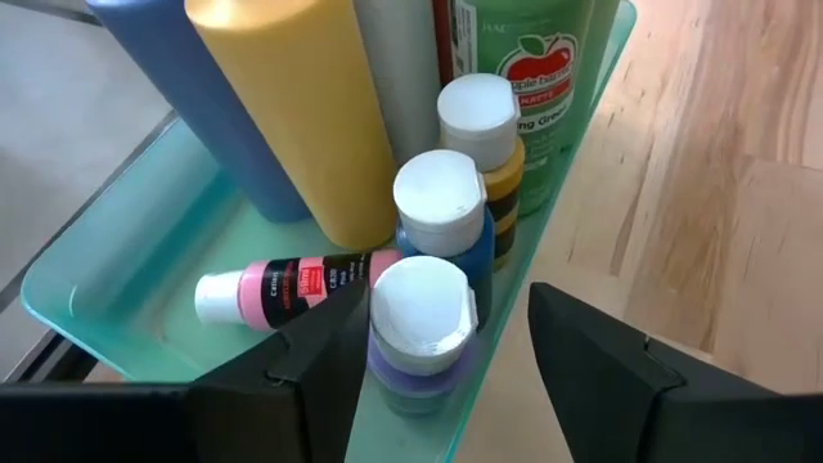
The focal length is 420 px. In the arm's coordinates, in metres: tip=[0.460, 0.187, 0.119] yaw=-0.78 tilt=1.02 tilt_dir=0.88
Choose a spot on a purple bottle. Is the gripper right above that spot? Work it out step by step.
Purple bottle: at (418, 337)
Where the gripper would land: (452, 307)
Offset right in the image: about -0.009 m
Offset up in the image: about -0.010 m
Image right, in the arm's axes = (cos(yaw), sin(yaw)) = (cos(-0.78), sin(-0.78)) = (0.711, -0.703)
Image up, in the arm's axes = (-sin(yaw), cos(yaw)) = (0.703, 0.711)
Move = offset right * image right + offset up * image up = -0.009 * (0.711, -0.703) + (-0.010) * (0.703, 0.711) = (-0.013, -0.001) m
New position = tip + move = (0.460, 0.187) + (-0.013, -0.001) = (0.447, 0.186) m
Distance to move = sqrt((-0.013)^2 + (-0.001)^2) = 0.013 m
Lined up (within 0.02 m)? 0.013 < 0.02, so yes
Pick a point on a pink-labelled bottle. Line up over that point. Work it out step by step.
Pink-labelled bottle: at (289, 281)
Where the gripper would land: (452, 307)
Offset right in the image: about -0.072 m
Offset up in the image: about 0.044 m
Image right, in the arm's axes = (cos(yaw), sin(yaw)) = (cos(-0.78), sin(-0.78)) = (0.711, -0.703)
Image up, in the arm's axes = (-sin(yaw), cos(yaw)) = (0.703, 0.711)
Move = offset right * image right + offset up * image up = -0.072 * (0.711, -0.703) + 0.044 * (0.703, 0.711) = (-0.020, 0.082) m
New position = tip + move = (0.460, 0.187) + (-0.020, 0.082) = (0.440, 0.269) m
Distance to move = sqrt((-0.020)^2 + 0.082^2) = 0.084 m
Lined up already (within 0.02 m)? 0.084 >= 0.02, so no
